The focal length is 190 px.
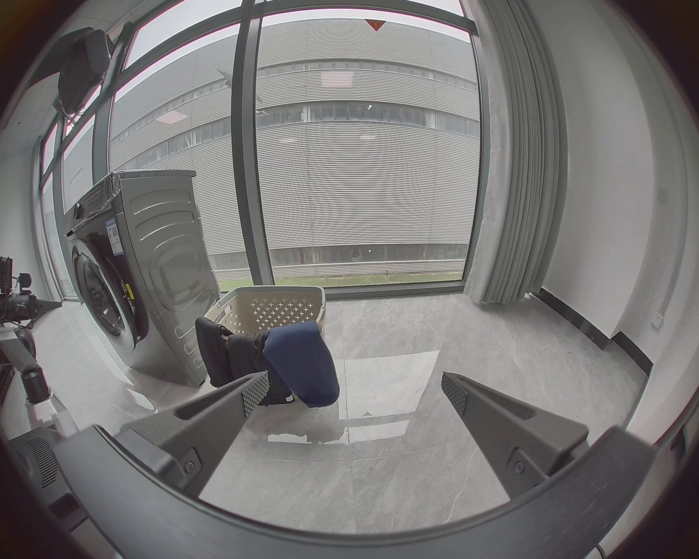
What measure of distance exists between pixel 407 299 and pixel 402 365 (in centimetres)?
56.4

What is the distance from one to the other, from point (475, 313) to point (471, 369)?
1.593 ft

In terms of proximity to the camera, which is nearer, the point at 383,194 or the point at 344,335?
the point at 344,335

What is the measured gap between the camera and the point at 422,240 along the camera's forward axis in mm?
1214

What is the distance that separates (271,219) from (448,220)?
1.154m

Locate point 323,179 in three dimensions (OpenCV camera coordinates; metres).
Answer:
(-0.151, -0.575, 1.007)

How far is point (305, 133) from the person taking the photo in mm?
884

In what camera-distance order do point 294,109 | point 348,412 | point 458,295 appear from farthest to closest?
1. point 458,295
2. point 294,109
3. point 348,412

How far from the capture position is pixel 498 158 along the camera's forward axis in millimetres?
757

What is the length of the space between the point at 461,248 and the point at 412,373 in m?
0.999

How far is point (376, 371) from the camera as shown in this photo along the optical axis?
2.391 feet

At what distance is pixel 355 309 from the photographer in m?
1.151

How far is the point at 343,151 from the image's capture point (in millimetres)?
947

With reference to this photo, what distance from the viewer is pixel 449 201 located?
43.61 inches

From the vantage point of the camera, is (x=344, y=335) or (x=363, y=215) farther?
(x=363, y=215)

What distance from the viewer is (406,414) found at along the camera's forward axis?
1.805ft

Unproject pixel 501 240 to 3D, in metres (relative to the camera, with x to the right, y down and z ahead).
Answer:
(0.884, -0.225, 0.914)
